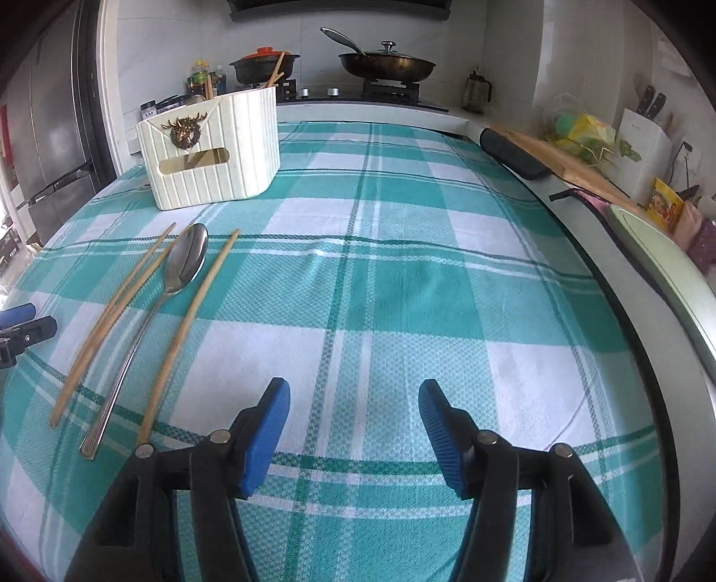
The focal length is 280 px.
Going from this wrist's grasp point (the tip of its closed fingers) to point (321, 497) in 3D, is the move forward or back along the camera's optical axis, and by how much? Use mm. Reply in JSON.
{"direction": "back", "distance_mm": 27}

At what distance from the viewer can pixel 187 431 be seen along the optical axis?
0.116 metres

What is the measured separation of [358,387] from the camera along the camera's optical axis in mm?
141

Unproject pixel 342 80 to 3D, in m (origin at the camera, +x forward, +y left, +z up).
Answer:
(0.883, 0.047, 0.988)

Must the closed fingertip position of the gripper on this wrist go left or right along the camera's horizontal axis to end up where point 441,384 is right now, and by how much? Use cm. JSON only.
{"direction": "right", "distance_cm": 4.8}

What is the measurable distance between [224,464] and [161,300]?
0.166 metres

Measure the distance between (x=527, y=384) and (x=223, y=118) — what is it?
342mm

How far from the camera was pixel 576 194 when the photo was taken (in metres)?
0.222

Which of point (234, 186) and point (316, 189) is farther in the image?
point (316, 189)

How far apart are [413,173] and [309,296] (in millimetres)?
269

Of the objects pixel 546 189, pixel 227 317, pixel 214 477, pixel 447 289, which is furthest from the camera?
pixel 546 189

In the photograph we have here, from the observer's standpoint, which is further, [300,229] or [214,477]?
[300,229]

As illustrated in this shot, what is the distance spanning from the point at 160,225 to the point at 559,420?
0.408 meters

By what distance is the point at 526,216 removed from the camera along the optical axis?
0.291m

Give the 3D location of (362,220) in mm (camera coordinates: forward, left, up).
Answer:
(251, -9, 84)

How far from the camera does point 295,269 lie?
0.202 metres

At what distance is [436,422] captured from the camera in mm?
90

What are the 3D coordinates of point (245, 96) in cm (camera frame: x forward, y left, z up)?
(19.5, 10.7, 21.0)

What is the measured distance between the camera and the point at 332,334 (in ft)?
0.536

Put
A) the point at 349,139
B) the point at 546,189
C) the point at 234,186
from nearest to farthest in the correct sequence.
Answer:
the point at 234,186 < the point at 546,189 < the point at 349,139

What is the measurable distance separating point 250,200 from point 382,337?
0.744 ft

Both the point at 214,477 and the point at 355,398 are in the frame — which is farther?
the point at 355,398

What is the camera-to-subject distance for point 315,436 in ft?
0.402

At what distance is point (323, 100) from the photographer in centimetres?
59.0

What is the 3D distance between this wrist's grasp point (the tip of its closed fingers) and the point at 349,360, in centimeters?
2.4

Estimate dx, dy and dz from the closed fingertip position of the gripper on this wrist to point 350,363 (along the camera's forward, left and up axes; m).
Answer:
(0.021, 0.003, 0.007)

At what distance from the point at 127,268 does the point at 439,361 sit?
0.284m
